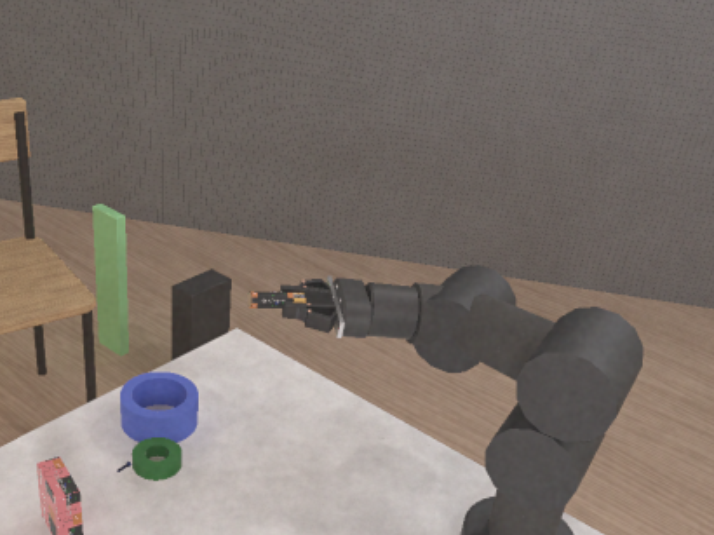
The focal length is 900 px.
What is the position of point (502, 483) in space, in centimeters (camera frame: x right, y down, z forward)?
(16.3, 24.3, 99.9)

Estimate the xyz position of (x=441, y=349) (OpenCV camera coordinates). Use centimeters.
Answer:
(10.8, 10.6, 115.1)

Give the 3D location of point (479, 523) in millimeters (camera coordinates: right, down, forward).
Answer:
(151, 315, 1089)

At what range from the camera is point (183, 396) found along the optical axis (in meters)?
1.252

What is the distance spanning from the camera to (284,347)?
2.948 meters

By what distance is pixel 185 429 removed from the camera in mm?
1209

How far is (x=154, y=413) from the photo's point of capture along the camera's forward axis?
1181 millimetres

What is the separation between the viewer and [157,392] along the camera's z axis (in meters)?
1.266

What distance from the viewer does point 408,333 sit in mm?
1144

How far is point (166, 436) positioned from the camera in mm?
1193

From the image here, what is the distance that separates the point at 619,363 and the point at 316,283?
414 mm

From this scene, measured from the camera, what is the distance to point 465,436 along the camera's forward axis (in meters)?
2.640

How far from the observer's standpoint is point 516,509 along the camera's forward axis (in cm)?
102.5

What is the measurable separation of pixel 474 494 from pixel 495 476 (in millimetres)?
200

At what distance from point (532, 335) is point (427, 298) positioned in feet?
0.585
